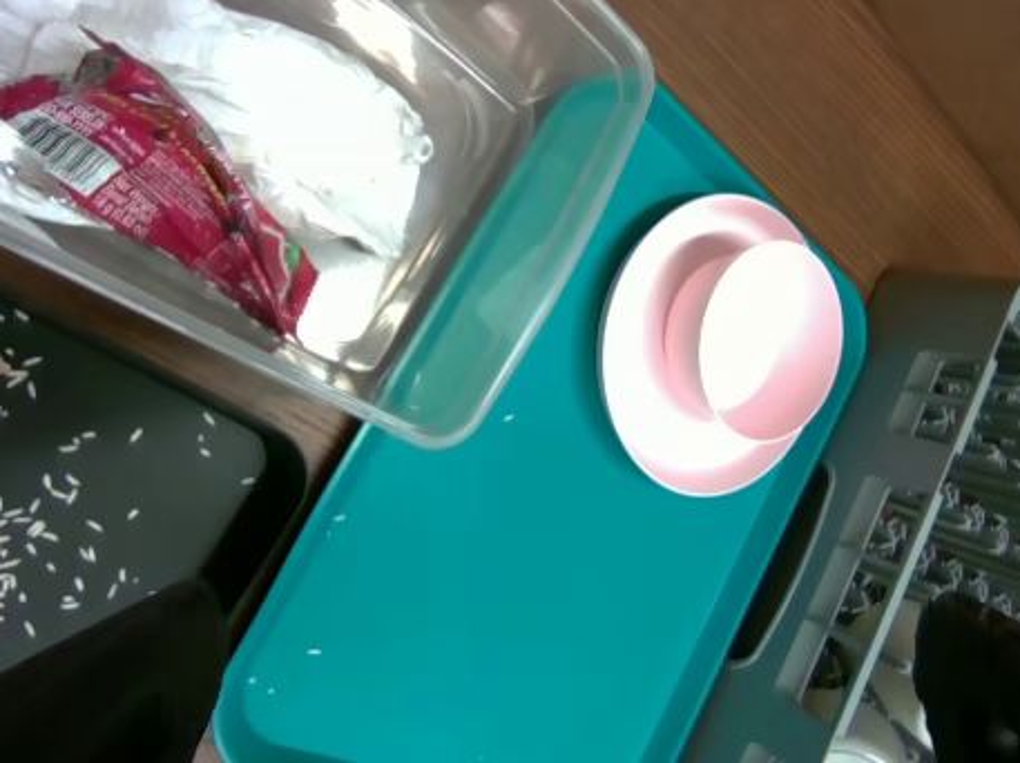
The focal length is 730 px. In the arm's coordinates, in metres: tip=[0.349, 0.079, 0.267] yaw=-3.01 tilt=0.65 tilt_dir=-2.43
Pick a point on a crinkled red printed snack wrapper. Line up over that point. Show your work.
Crinkled red printed snack wrapper: pixel (128, 148)
Where the gripper would land: (246, 372)
Error right in the image ≈ -0.042 m
Error up in the image ≈ 0.087 m
Image right, in the arm's axes = (cos(yaw), sin(yaw)) = (cos(-3.01), sin(-3.01)) = (-0.991, -0.131)
Image up, in the arm's axes = (-sin(yaw), cos(yaw)) = (0.131, -0.991)
Move = error right × image right + error up × image up = -0.042 × (-0.991, -0.131) + 0.087 × (0.131, -0.991) = (0.053, -0.081) m
Goal = tip + move = (0.349, 0.079) + (0.053, -0.081) = (0.402, -0.002) m
Distance to move = √(0.053² + (-0.081)²) = 0.097 m
Lined up before moving (within 0.02 m)? 0.097 ≥ 0.02, so no
